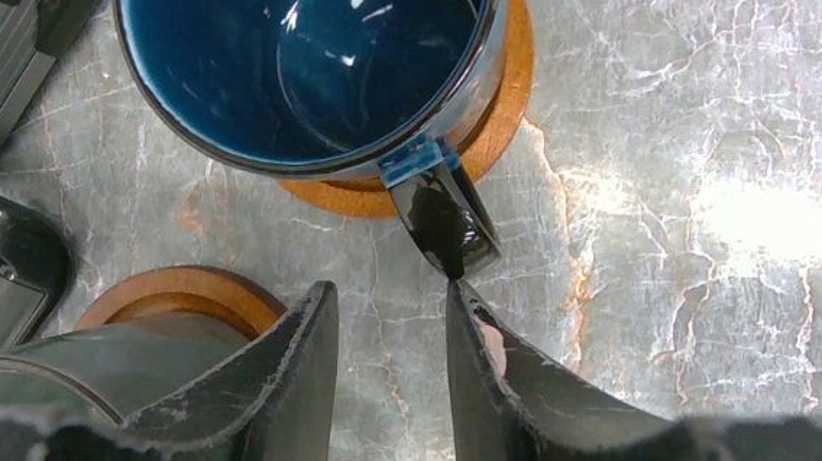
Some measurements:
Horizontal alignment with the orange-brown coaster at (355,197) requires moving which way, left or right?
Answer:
The answer is left.
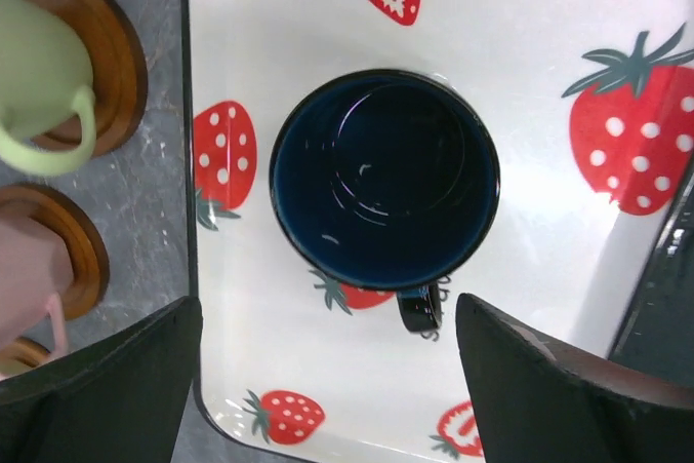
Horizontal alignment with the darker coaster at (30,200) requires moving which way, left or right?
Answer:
The answer is left.
